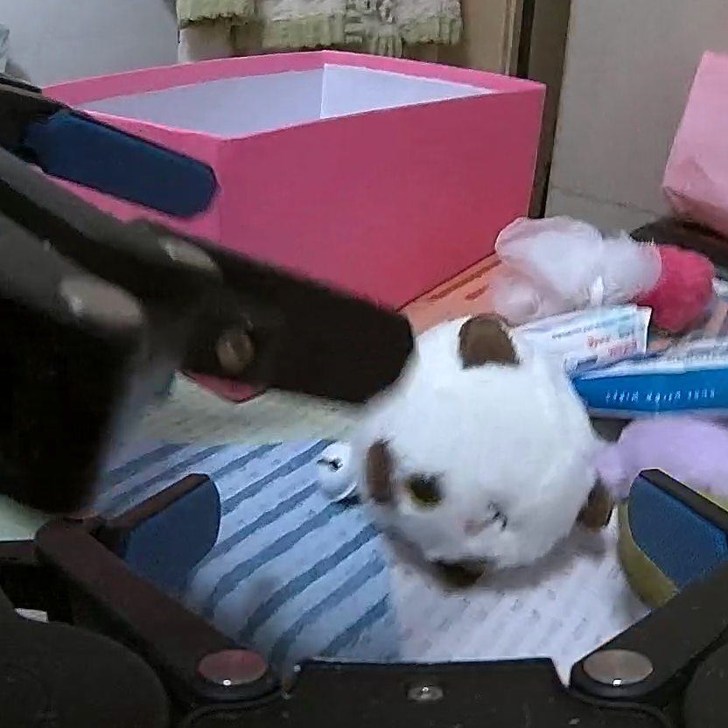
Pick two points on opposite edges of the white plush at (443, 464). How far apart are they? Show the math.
Actual span ~ 6.1 cm
Edge pixels: (368, 502), (577, 397)
Apparent span = sqrt((577 - 368)**2 + (502 - 397)**2) = 234 px
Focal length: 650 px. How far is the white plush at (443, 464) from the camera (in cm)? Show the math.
Distance = focal length * actual span / apparent span = 650 * 6.1 / 234 = 16.9 cm
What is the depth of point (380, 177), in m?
0.275
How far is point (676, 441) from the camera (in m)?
0.204
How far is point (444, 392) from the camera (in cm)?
16.0
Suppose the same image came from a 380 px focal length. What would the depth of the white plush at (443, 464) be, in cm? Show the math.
Distance = focal length * actual span / apparent span = 380 * 6.1 / 234 = 9.9 cm
